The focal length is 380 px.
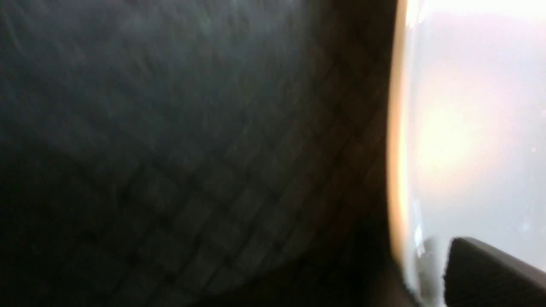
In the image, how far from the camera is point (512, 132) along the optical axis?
4.83 inches

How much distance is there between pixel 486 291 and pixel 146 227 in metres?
0.083

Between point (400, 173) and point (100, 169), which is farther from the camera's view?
point (400, 173)

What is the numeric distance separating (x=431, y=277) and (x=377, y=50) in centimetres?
6.9

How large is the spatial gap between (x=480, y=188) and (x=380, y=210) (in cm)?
3.7

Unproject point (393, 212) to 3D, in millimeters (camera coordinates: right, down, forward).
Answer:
(32, 15, 105)

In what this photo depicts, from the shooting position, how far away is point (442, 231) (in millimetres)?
117

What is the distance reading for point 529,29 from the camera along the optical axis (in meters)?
0.116

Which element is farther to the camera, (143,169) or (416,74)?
(416,74)

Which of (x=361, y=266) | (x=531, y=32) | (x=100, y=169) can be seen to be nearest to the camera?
(x=100, y=169)

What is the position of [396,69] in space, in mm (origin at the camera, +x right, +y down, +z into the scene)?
(32, -24, 102)

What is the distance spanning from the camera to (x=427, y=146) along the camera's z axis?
0.111 m

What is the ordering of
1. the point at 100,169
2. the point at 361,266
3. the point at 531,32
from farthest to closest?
1. the point at 531,32
2. the point at 361,266
3. the point at 100,169

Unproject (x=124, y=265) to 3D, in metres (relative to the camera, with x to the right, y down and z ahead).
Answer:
(-0.030, 0.021, 0.077)

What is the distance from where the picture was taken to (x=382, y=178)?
109mm

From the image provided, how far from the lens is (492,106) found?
0.118 meters

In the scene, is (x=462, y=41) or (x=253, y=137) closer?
(x=253, y=137)

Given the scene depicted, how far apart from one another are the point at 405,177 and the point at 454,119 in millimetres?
25

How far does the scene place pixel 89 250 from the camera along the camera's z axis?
0.073 meters

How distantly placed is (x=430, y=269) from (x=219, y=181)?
0.240 ft

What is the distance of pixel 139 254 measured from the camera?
78 millimetres

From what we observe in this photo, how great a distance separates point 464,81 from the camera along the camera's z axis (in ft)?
0.367

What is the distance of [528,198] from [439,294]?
1.86 inches
